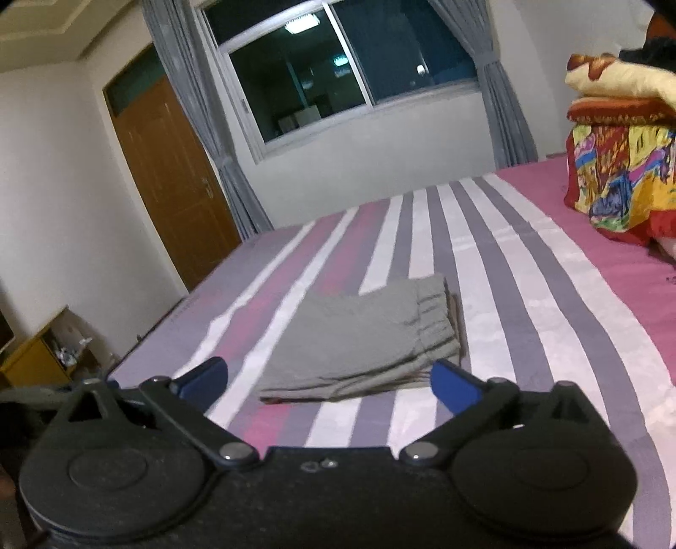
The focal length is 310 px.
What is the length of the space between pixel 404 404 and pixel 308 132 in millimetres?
2027

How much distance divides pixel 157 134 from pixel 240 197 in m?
1.033

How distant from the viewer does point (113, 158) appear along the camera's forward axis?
2162 mm

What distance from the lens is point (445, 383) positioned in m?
0.113

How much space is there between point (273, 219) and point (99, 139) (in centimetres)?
190.0

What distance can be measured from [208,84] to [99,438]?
2421 mm

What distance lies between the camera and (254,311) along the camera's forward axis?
0.775 m

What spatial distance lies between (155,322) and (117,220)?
3.206 feet

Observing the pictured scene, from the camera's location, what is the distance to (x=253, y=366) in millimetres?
561

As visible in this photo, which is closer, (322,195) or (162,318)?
(322,195)

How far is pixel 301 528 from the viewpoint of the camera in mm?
38

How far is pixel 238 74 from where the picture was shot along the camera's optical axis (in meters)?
1.846

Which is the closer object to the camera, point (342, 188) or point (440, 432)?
point (440, 432)

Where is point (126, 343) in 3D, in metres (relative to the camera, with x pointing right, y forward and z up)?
(-1.719, 2.136, -0.458)

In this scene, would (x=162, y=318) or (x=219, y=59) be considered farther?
(x=162, y=318)

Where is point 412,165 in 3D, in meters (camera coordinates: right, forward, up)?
(0.508, 1.912, 0.808)

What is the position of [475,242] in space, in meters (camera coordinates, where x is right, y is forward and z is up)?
(0.323, 0.667, 0.105)

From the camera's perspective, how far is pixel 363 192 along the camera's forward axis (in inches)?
81.44

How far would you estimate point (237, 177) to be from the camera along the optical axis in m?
2.047

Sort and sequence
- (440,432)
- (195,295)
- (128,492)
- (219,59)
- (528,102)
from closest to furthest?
(128,492), (440,432), (195,295), (528,102), (219,59)

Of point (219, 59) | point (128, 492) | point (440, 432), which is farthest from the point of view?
point (219, 59)

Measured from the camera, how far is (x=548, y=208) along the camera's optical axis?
680 millimetres

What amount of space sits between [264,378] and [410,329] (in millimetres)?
243
